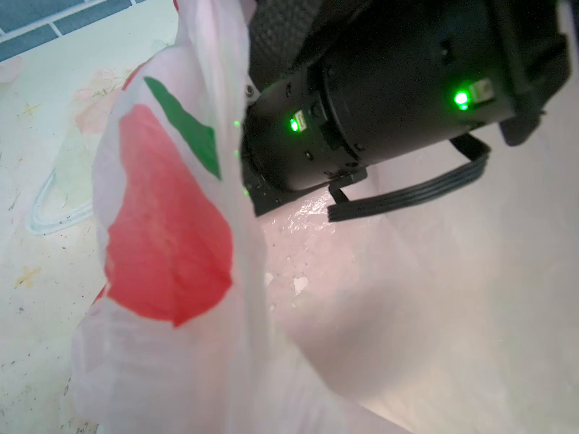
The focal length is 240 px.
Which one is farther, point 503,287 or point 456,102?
point 503,287

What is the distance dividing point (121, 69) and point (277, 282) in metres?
0.34

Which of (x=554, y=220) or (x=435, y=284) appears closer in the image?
(x=435, y=284)

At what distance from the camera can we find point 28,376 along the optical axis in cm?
19.1

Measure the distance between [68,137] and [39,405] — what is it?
262 mm

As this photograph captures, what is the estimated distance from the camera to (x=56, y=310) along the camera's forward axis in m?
0.21

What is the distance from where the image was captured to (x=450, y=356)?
0.646ft

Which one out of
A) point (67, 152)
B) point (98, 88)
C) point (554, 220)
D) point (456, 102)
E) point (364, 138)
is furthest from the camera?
point (98, 88)

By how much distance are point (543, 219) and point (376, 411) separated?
233mm

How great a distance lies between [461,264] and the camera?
0.23 m

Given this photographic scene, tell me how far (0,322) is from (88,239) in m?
0.10

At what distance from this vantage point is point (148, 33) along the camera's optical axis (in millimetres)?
358

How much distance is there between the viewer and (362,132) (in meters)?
0.10

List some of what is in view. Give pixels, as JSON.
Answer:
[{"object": "film", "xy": [167, 357]}]

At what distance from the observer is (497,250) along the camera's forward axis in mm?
231

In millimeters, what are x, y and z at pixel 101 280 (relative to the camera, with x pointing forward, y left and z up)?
(222, 179, -57)

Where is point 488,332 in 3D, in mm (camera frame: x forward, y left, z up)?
(204, -166, -91)

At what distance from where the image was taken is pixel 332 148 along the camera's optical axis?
10.6 centimetres
